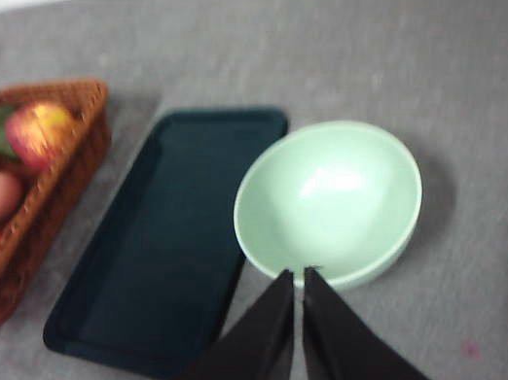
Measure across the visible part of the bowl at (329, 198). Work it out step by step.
Real size ≈ 13.8 cm
Edges: (235, 199), (419, 208)
Size in the image = √((419 - 235)² + (208 - 199)²) = 184 px
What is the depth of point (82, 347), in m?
0.360
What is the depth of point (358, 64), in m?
0.461
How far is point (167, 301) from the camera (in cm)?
36.3
